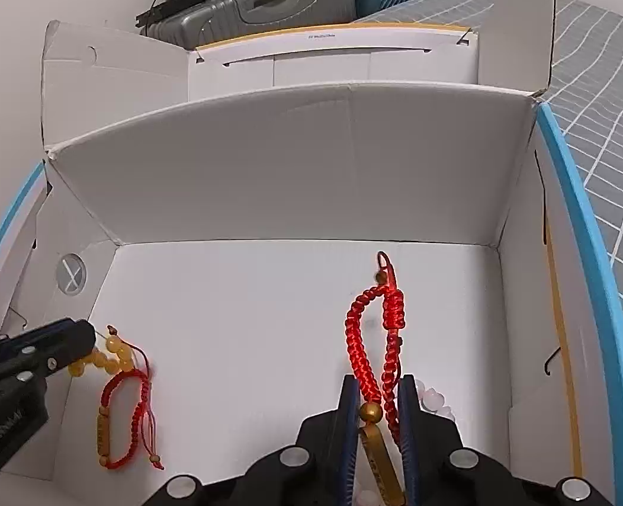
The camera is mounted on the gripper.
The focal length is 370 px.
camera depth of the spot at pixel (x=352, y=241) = 25.7 centimetres
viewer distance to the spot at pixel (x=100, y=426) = 20.8 centimetres
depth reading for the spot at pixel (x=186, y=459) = 19.0 centimetres
